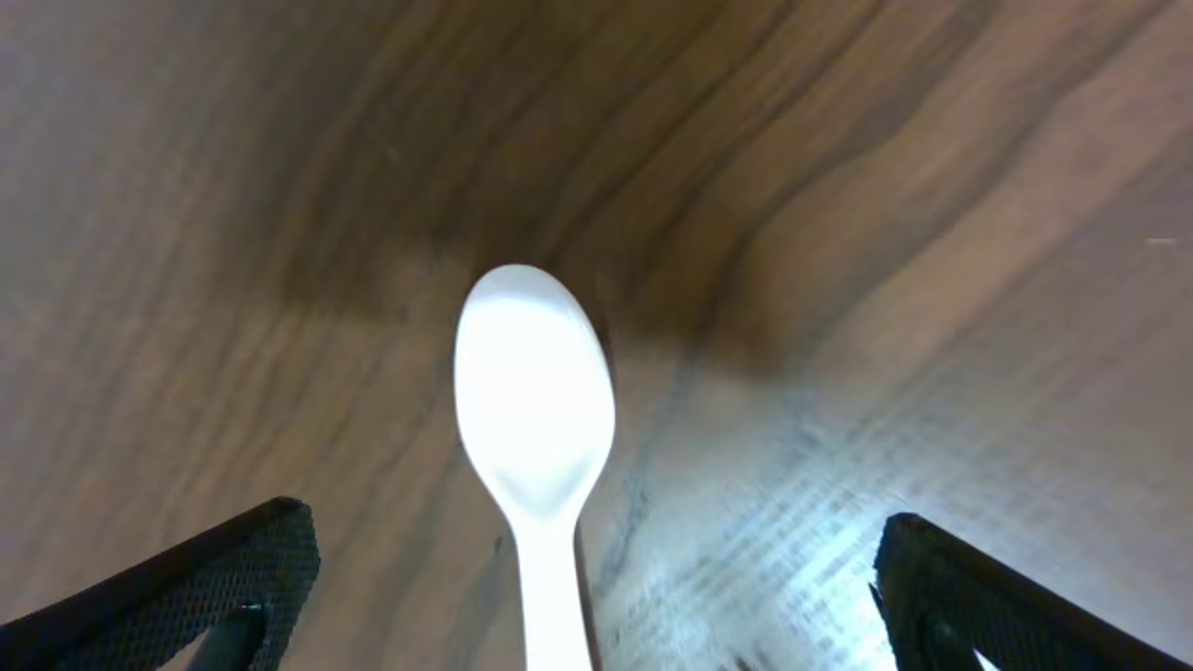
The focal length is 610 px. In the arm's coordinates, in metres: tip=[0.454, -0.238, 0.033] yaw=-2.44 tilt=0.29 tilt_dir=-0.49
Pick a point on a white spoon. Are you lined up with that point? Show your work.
White spoon: pixel (532, 371)
Going straight down, the gripper lands at: (610, 467)
Gap right in the picture ≈ -0.016 m
Gap up in the picture ≈ 0.021 m
Picture right, in the arm's axes = (cos(yaw), sin(yaw)) = (cos(-2.44), sin(-2.44)) = (-0.764, -0.645)
Picture up, in the arm's axes = (-sin(yaw), cos(yaw)) = (0.645, -0.764)
Move = gap right × picture right + gap up × picture up = -0.016 × (-0.764, -0.645) + 0.021 × (0.645, -0.764) = (0.026, -0.006) m
Target = tip + move = (0.454, -0.238) + (0.026, -0.006) = (0.480, -0.244) m
Distance to move = √(0.026² + (-0.006)²) = 0.027 m
Lined up (within 0.02 m)? 0.027 ≥ 0.02, so no
